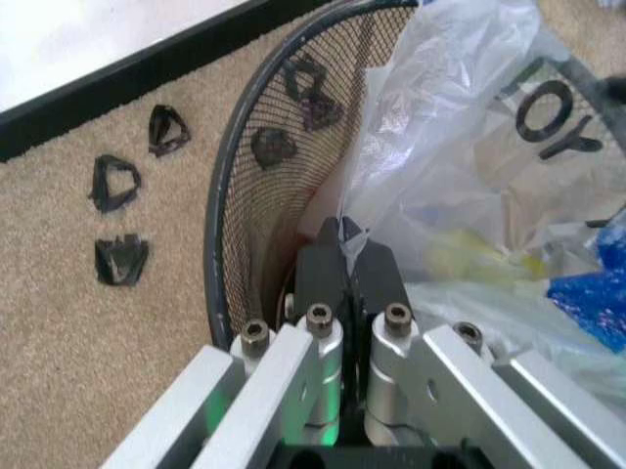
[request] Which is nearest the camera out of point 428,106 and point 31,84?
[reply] point 428,106
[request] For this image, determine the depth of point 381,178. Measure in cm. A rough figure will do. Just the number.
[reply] 15
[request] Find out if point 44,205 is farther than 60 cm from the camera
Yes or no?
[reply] no
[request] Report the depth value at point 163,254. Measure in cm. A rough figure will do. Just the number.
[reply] 41
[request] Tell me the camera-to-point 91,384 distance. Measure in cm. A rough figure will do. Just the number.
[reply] 36
